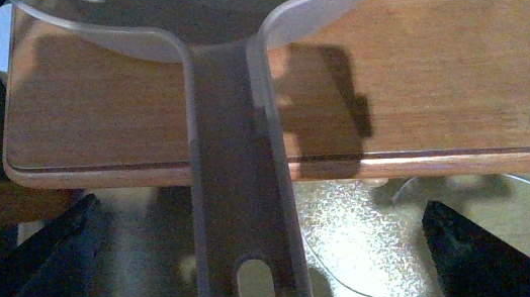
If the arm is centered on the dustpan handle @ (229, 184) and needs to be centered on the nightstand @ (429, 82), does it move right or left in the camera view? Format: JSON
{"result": "right"}
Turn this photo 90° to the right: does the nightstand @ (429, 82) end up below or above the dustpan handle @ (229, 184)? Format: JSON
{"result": "below"}
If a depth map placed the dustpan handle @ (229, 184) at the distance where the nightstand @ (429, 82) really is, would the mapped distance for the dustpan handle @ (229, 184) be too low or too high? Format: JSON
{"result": "too high"}
